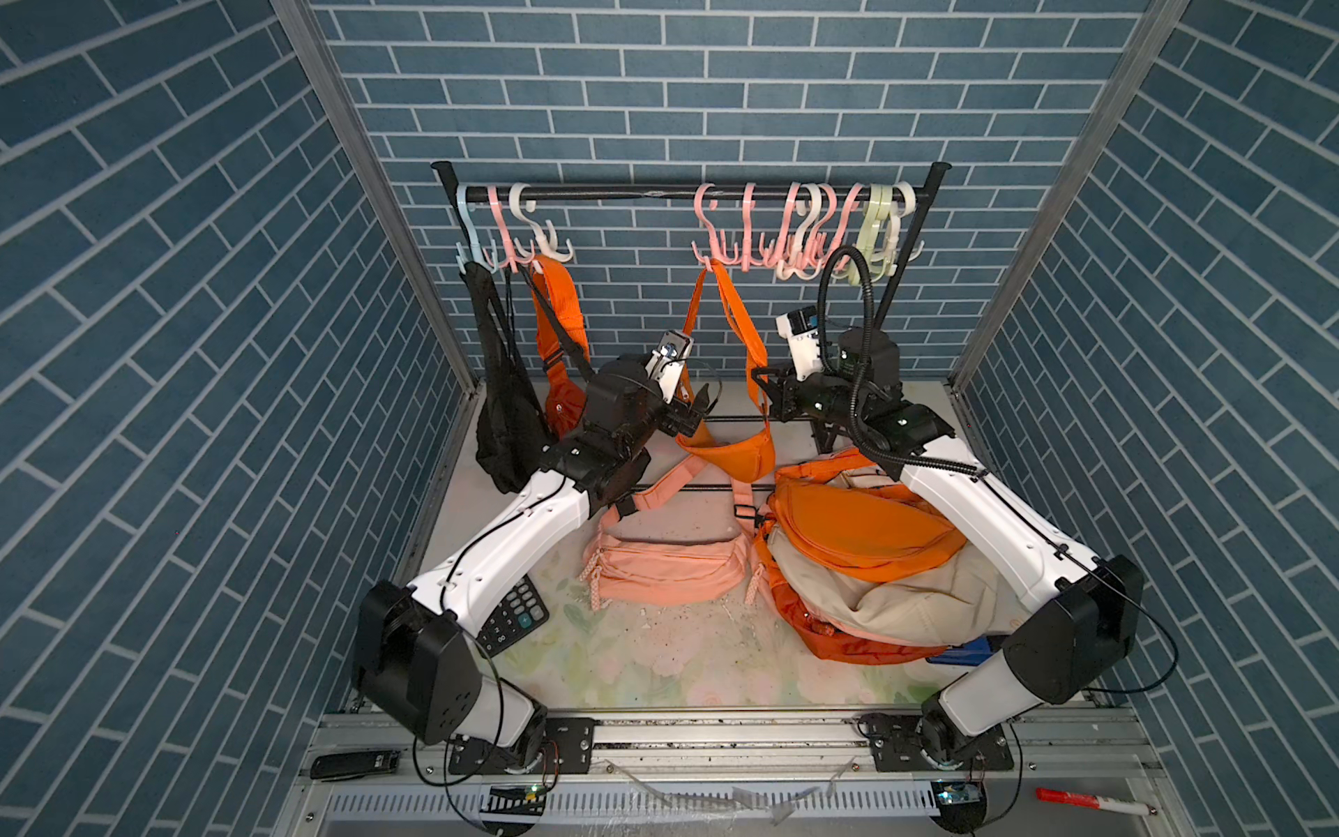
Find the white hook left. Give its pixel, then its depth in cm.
(542, 245), 72.6 cm
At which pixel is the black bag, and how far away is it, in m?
(513, 431), 0.834 m
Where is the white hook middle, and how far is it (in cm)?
(790, 273), 73.4 cm
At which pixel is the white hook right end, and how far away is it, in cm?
(904, 197), 65.6 cm
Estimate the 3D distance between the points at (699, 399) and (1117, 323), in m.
0.680
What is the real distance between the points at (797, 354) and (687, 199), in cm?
24.3
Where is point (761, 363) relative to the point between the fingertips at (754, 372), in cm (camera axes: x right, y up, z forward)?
0.9, 1.1, -2.1
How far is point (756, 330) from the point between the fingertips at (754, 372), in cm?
6.3
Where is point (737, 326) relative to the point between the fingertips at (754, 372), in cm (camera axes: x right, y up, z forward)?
-2.8, 6.0, -4.0
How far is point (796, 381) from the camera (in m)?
0.680
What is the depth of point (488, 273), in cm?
70.8
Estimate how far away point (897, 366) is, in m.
0.582
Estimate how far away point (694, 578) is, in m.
0.850
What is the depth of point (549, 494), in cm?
52.9
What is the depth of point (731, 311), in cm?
72.5
